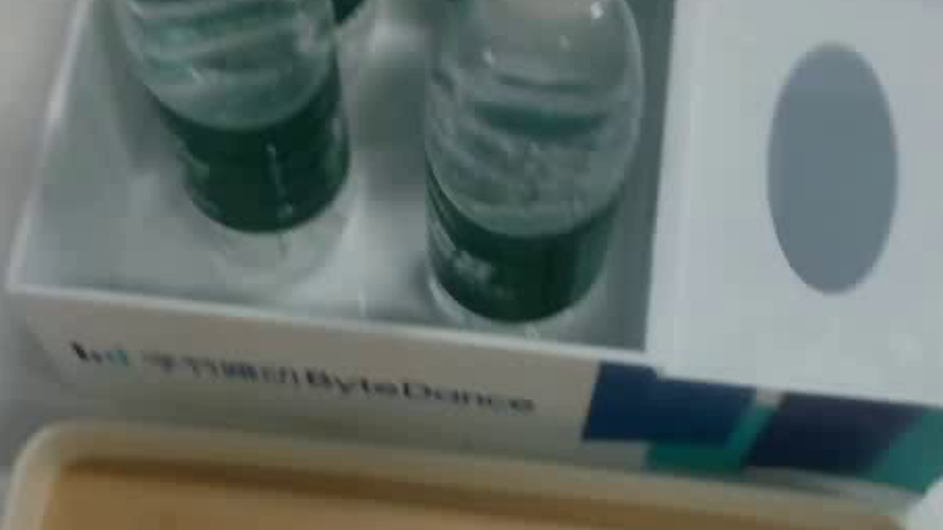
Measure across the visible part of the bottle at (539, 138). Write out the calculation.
Real size: about 5.8 cm
Edge pixels: (425, 138), (639, 138)
Apparent size = 639 - 425 = 214 px
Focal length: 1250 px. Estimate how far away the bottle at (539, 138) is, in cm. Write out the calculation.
Depth = focal length * real size / apparent size = 1250 * 5.8 / 214 = 33.9 cm
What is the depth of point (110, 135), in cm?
43.9
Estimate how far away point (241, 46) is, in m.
0.35
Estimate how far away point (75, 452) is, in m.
0.43
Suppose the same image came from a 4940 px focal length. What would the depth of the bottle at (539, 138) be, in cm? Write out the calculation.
Depth = focal length * real size / apparent size = 4940 * 5.8 / 214 = 133.9 cm
